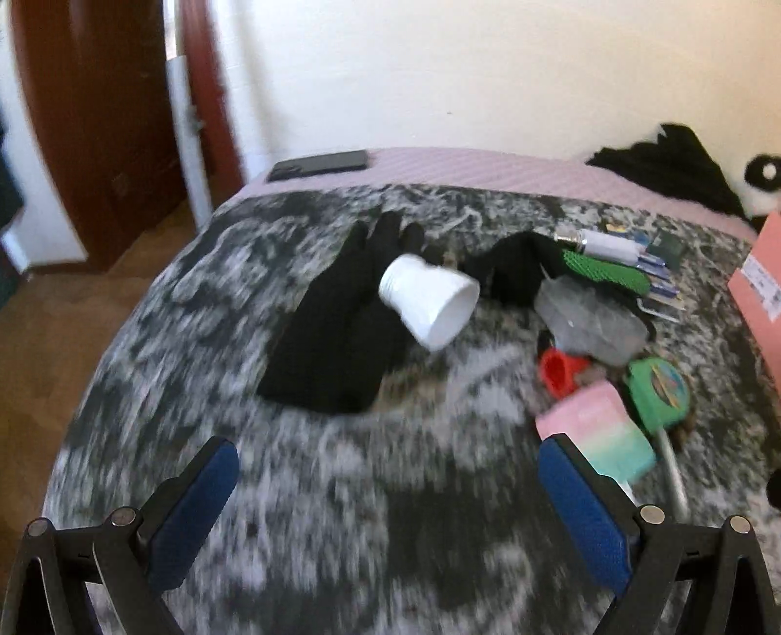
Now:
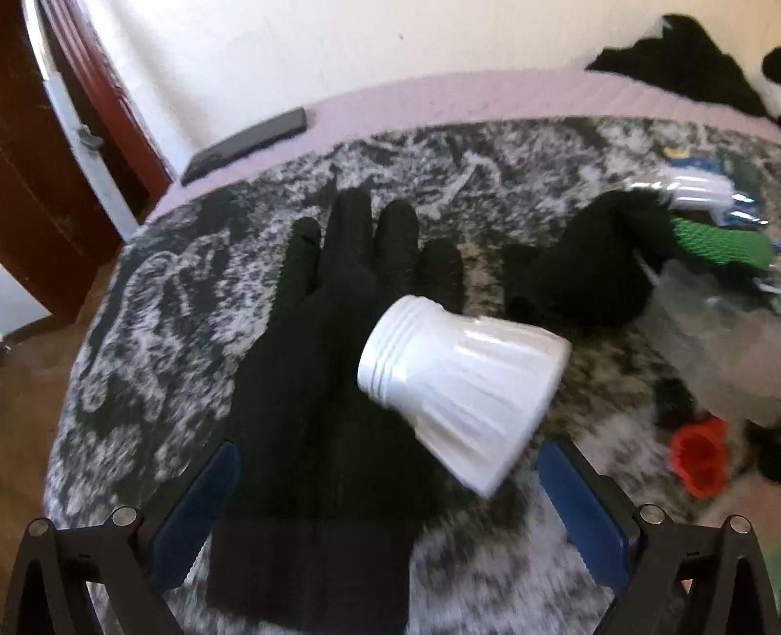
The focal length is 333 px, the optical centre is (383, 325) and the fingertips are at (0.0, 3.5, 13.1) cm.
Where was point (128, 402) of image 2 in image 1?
[217, 296]
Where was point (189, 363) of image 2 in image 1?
[270, 281]
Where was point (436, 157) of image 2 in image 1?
[447, 205]
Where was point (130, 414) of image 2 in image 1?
[218, 302]
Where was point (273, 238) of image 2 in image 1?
[338, 228]
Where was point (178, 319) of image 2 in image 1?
[265, 258]
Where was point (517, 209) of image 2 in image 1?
[485, 242]
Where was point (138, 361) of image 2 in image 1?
[231, 275]
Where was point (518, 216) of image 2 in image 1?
[484, 246]
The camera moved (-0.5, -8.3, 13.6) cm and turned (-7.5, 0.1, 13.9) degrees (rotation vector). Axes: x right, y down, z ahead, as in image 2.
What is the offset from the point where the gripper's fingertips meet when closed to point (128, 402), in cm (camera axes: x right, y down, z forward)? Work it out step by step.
Same point in image 1: (217, 296)
Lens distortion: too large to triangulate
Depth: about 19.4 cm
Right of the camera: about -19.5 cm
Down from the camera: about 5.9 cm
From the fingertips = (right, down, depth) - fingertips = (-19.5, 5.9, 19.4) - (0.0, 3.5, 13.1) = (-19.5, 2.4, 6.3) cm
Between the fingers? no
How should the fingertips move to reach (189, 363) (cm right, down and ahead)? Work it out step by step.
Same point in image 1: (270, 281)
Lens distortion: large, but it has little effect on this depth
Corrected for the turn = (270, 281) rotated by (7.5, -0.1, -13.9) degrees = (254, 266)
Shift in y = 266 - 363 = -97 px
Pixels from centre = 266 - 325 = -59 px
Depth = (focal length * move down - pixels from centre * move ahead) / shift = (333 * (-8.3) - (-59) * 13.6) / (-97) = (-2763.9 - (-802.4)) / (-97) = -1961.5 / (-97) = 20.2 cm
Right of the camera: about -13.5 cm
Down from the camera: about 2.6 cm
From the fingertips = (right, down, depth) - fingertips = (-13.5, 2.6, 20.2) - (0.0, 3.5, 13.1) = (-13.5, -0.9, 7.1) cm
Between the fingers? no
